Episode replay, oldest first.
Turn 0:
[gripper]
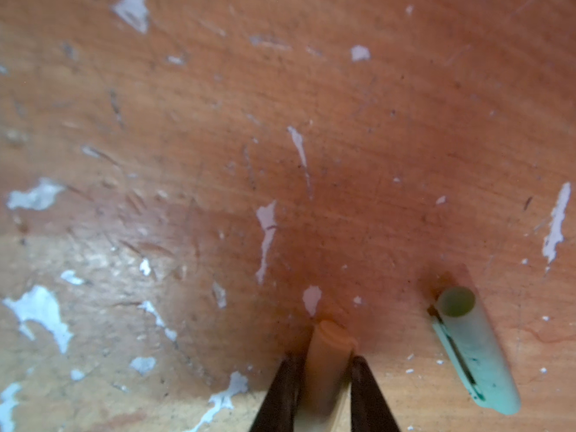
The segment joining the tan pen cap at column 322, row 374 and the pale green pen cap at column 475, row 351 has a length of two inches.
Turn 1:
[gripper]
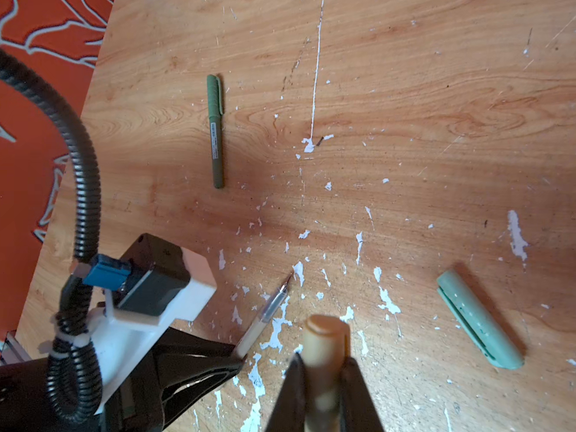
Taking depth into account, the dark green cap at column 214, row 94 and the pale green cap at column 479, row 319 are thirteen inches apart.
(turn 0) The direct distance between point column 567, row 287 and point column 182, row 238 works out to six inches.
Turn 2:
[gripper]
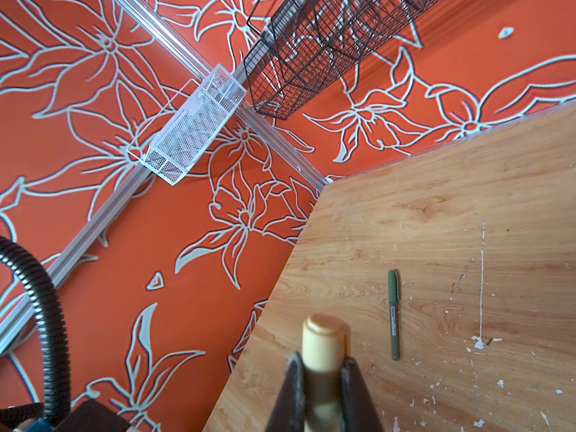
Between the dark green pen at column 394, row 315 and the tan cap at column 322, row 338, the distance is sixteen inches.
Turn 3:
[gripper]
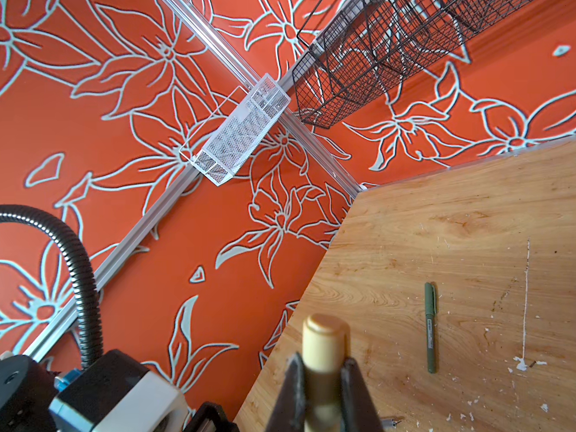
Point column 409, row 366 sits seventeen inches from the camera.
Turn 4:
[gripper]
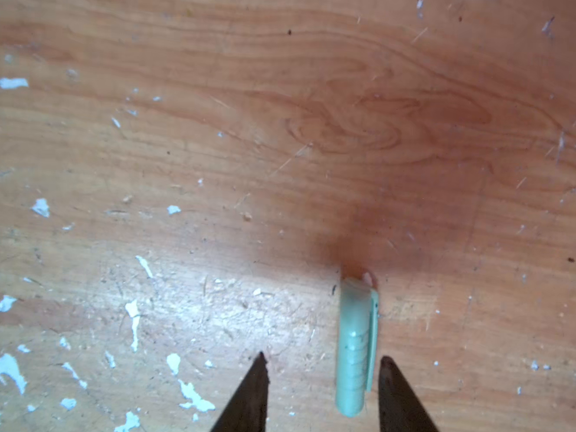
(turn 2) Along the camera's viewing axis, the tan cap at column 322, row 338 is three inches out.
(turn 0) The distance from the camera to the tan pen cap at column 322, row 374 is four inches.
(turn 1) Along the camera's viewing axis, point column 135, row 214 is seventeen inches out.
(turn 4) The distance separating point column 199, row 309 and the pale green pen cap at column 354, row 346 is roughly three inches.
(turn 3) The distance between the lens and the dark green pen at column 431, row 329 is seventeen inches.
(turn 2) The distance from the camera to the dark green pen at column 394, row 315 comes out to seventeen inches.
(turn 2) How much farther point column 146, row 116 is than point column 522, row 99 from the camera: twelve inches.
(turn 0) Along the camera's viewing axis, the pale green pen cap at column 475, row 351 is four inches out.
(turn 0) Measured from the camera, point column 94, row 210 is three inches away.
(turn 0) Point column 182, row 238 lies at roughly three inches from the camera.
